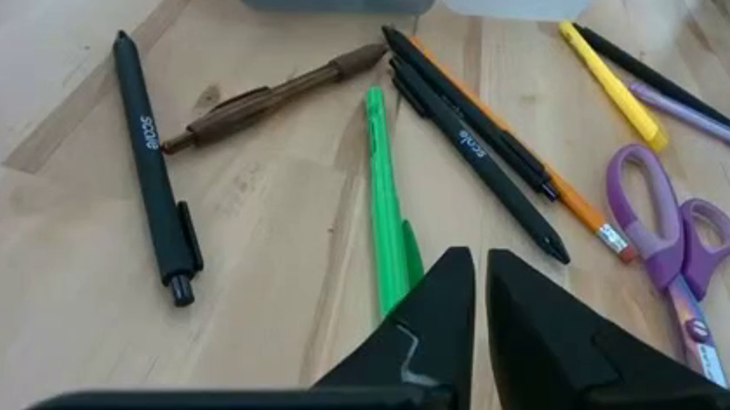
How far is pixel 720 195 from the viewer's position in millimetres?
311

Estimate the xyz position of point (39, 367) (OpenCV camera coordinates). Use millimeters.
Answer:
(-89, 44, 168)

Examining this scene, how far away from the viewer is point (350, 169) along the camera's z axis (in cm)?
24.9

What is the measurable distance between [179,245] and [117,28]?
5.33 inches

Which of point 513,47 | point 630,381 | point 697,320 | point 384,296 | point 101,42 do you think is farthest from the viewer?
point 513,47

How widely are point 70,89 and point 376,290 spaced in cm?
14.9

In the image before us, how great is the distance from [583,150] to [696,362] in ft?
0.424

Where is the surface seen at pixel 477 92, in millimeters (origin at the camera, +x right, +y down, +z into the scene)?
(64, -64, 314)

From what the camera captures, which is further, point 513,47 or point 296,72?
point 513,47

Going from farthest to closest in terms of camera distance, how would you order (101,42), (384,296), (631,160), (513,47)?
1. (513,47)
2. (631,160)
3. (101,42)
4. (384,296)

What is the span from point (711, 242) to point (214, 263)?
9.71 inches

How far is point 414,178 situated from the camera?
0.837 feet

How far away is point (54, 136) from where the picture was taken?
0.726ft

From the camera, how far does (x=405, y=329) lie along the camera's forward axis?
0.072 metres

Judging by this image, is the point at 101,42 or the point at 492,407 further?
the point at 101,42

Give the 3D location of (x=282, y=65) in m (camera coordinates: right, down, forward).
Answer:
(-0.041, -0.071, 0.286)

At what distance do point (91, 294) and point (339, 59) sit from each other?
162 mm

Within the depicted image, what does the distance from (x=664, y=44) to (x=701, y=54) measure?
0.039 m

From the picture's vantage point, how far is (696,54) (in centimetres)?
44.3

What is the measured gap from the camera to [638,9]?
1.558 ft

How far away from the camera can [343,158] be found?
25.1 centimetres

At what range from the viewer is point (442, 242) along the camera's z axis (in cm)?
23.4

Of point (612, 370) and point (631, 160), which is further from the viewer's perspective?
point (631, 160)
